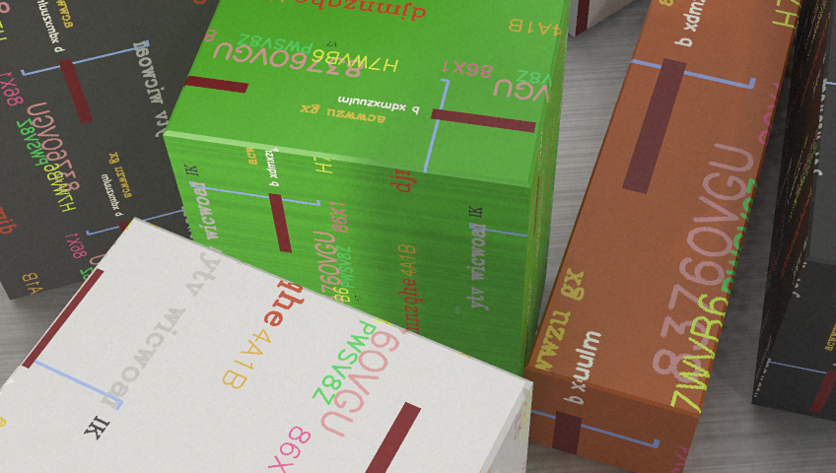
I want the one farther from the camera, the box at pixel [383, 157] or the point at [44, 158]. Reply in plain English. Looks like the point at [44, 158].
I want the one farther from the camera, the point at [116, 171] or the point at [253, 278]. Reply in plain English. Looks like the point at [116, 171].
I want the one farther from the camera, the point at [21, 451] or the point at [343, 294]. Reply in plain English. Looks like the point at [343, 294].
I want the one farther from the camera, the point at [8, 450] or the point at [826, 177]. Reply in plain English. Looks like the point at [826, 177].
